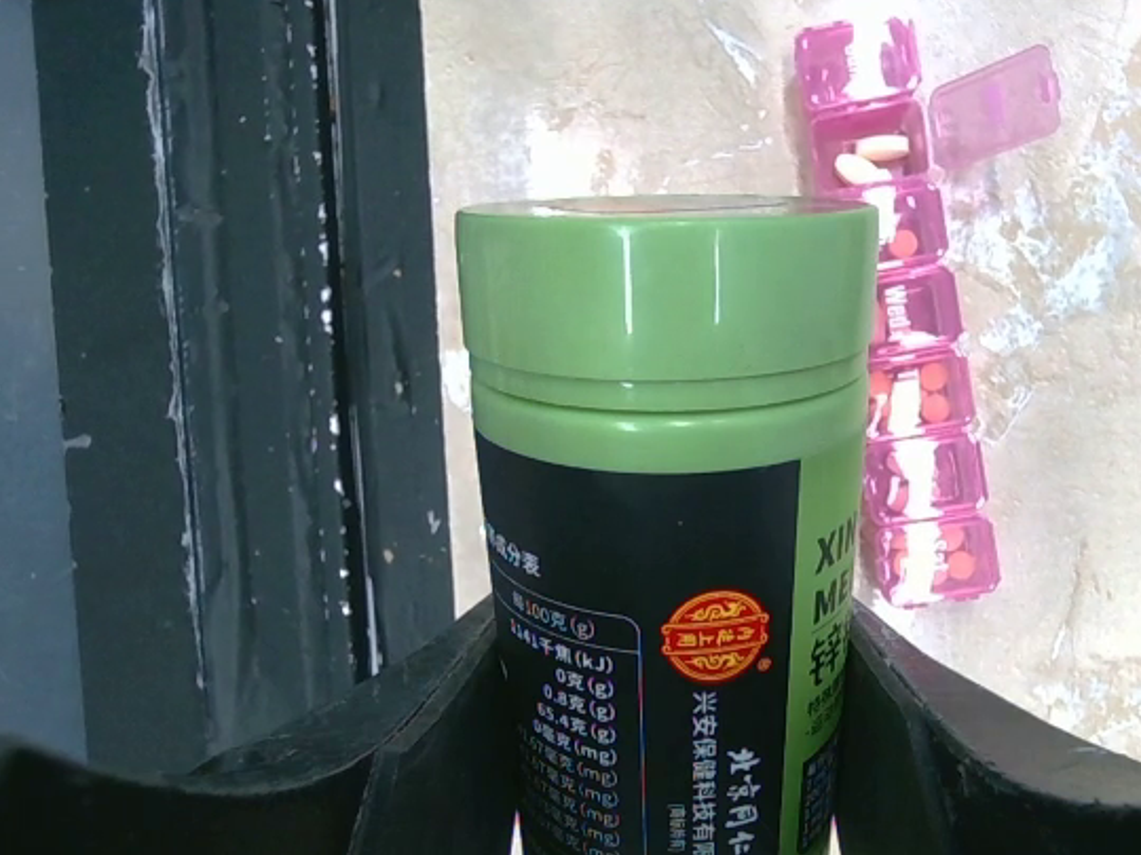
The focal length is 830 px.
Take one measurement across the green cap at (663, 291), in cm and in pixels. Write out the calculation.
Physical size ≈ 4.5 cm
Edges: (462, 294), (874, 288)
Apparent size = √((874 - 462)² + (294 - 288)²) = 412 px
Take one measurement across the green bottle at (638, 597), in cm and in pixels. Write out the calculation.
Physical size ≈ 4.5 cm
Edges: (495, 597), (850, 597)
Apparent size = 850 - 495 = 355 px
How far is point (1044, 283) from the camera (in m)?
0.297
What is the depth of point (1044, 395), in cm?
29.9
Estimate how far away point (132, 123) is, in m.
0.314
